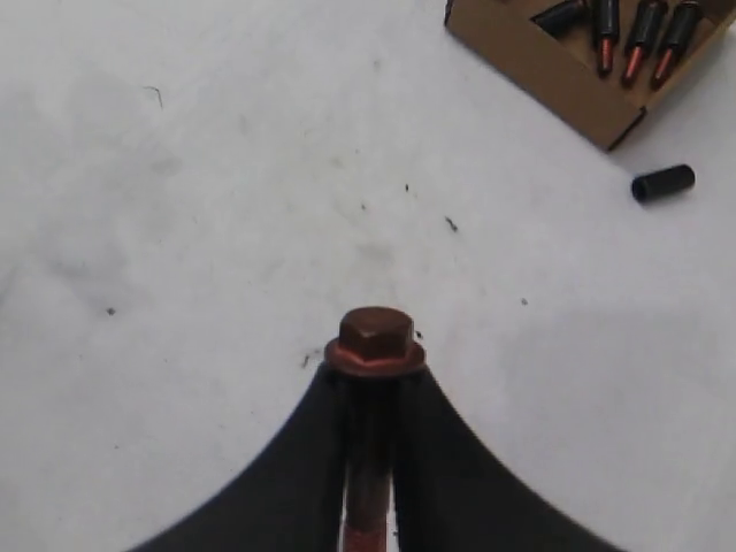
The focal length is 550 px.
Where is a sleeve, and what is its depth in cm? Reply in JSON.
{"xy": [665, 182], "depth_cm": 35.4}
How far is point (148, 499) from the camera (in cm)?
28.5
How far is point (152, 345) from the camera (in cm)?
31.1
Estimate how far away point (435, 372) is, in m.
0.317
